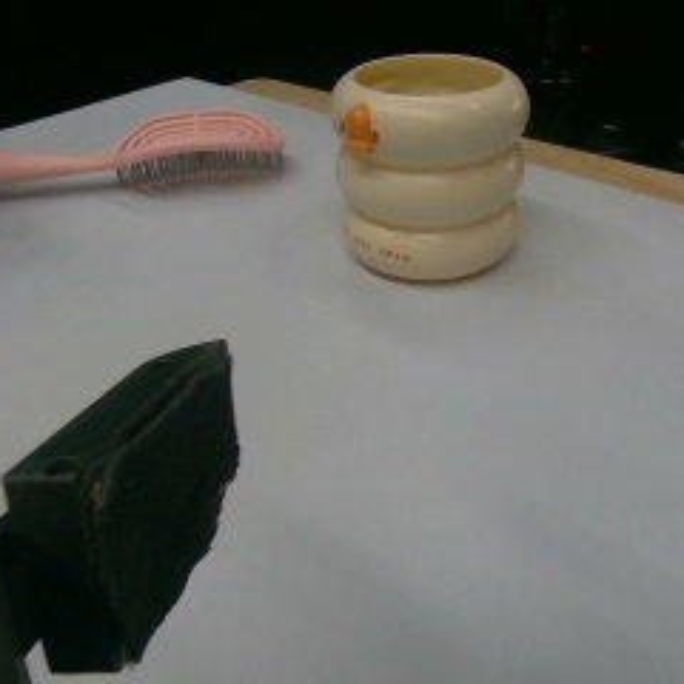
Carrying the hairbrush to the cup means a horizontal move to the right in the frame.
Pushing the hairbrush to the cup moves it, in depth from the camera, closer
